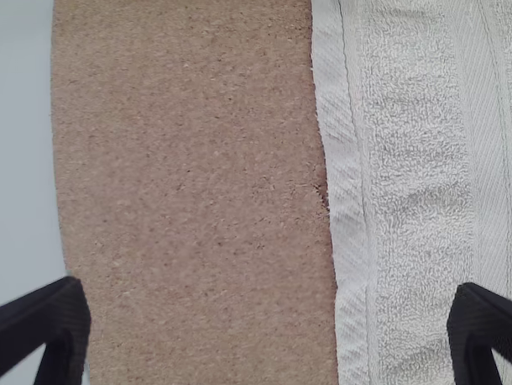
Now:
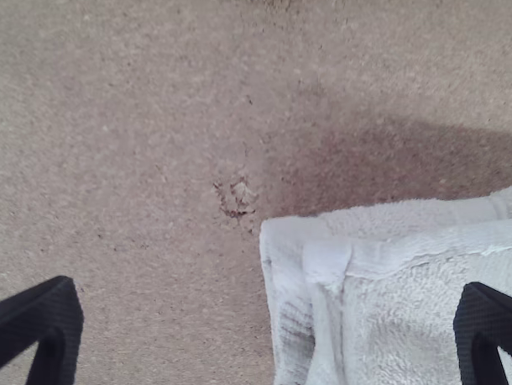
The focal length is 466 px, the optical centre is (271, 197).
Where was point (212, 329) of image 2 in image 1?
[326, 312]
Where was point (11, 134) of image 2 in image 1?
[126, 168]
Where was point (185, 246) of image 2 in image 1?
[296, 242]
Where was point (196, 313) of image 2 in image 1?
[311, 299]
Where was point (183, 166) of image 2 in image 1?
[287, 175]
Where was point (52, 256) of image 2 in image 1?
[177, 268]
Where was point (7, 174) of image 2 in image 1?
[127, 202]
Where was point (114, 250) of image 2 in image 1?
[235, 254]
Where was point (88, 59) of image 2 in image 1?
[190, 96]
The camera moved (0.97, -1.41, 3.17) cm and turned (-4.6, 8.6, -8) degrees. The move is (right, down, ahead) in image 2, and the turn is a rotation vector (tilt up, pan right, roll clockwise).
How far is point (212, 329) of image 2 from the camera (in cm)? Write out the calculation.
Same point in image 1: (326, 312)
Lens distortion: too large to triangulate
Depth ≈ 16.0 cm
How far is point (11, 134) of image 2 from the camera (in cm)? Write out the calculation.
Same point in image 1: (126, 168)
Lens distortion: too large to triangulate
Depth ≈ 14.0 cm
